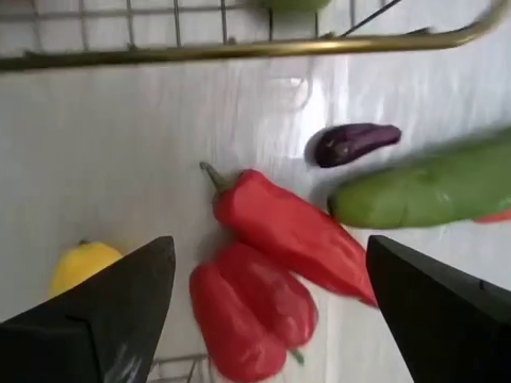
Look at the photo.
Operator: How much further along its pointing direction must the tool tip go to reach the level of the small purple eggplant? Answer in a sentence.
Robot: The forward distance from the fingertips along the gripper's pointing direction to the small purple eggplant is 109 mm.
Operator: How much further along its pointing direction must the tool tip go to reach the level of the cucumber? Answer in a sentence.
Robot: The forward distance from the fingertips along the gripper's pointing direction to the cucumber is 94 mm.
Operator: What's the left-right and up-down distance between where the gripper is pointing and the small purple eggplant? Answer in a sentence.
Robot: The planar move that aligns the end effector with the small purple eggplant is 59 mm to the right and 11 mm up.
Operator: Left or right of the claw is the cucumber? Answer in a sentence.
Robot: The cucumber is positioned to the gripper's right.
